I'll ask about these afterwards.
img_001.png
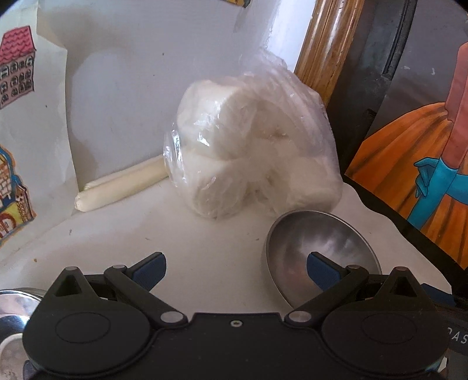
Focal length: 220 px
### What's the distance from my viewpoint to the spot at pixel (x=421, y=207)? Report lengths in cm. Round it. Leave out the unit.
47

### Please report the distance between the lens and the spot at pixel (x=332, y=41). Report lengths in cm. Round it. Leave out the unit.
26

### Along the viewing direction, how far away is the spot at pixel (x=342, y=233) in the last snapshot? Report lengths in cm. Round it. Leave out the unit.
21

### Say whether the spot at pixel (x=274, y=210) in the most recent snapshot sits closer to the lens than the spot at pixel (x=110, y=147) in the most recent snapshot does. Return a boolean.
False

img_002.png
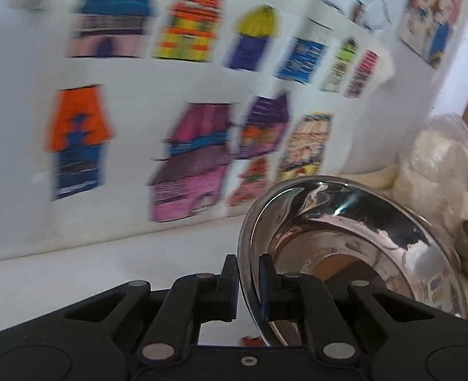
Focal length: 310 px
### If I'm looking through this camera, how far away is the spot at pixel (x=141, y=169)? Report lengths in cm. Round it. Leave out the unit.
22

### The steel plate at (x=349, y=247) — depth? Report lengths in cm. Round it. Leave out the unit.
20

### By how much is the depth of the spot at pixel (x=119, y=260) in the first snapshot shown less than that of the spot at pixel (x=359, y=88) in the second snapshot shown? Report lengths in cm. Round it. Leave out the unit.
16

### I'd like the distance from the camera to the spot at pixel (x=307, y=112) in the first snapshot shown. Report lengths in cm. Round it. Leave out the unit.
19

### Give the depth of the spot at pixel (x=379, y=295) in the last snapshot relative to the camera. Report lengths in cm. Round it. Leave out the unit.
8

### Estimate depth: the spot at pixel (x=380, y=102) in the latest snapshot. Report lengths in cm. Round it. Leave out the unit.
39

